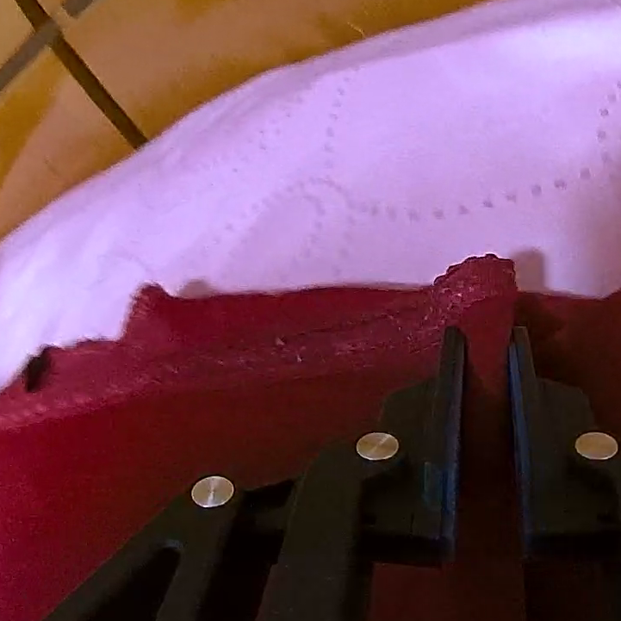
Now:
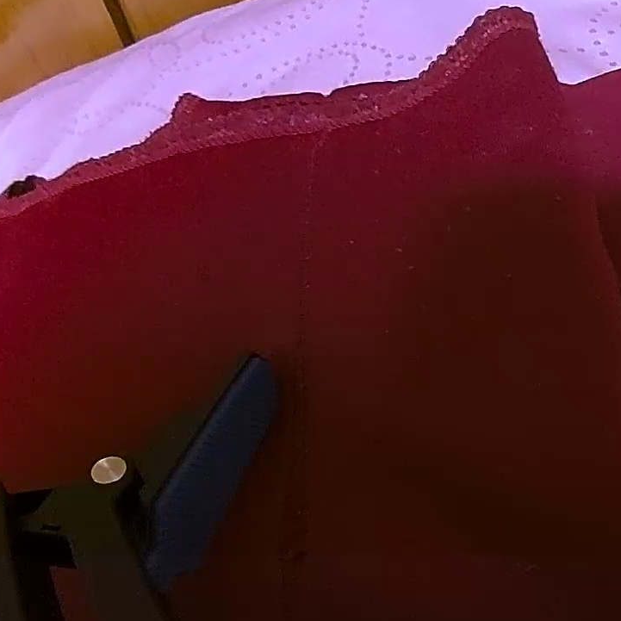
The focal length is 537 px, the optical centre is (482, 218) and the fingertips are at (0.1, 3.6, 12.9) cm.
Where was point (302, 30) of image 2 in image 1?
[272, 154]
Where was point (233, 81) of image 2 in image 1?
[208, 234]
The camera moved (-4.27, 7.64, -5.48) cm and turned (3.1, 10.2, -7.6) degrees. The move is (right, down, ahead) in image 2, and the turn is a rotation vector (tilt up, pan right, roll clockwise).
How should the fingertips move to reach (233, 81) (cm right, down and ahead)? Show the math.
Match in image 1: (208, 234)
Lens distortion: large, but it has little effect on this depth
With the camera's turn undone = (208, 234) rotated by (-3.1, -10.2, 7.6) degrees = (72, 219)
Disparity in x = 72 - 233 = -161 px
Pixels from centre = 72 - 482 = -410 px
Depth = (focal length · move right - pixels from centre · move ahead) / disparity = (537 · (-4.27) - (-410) · (-5.48)) / (-161) = (-2292.99 - 2246.8) / (-161) = -4539.79 / (-161) = 28.2 cm
Right of the camera ≈ -14.5 cm
Down from the camera ≈ -8.0 cm
From the fingertips = (right, down, depth) - fingertips = (-14.5, -8.0, 28.2) - (0.1, 3.6, 12.9) = (-14.6, -11.6, 15.3) cm
Between the fingers? no
